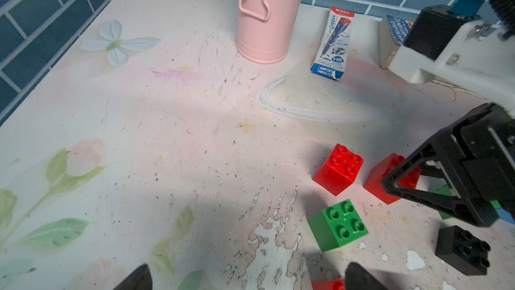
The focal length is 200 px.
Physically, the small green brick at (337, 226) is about 4.7 centimeters in length.
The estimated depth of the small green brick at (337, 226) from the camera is 18.2 centimeters.
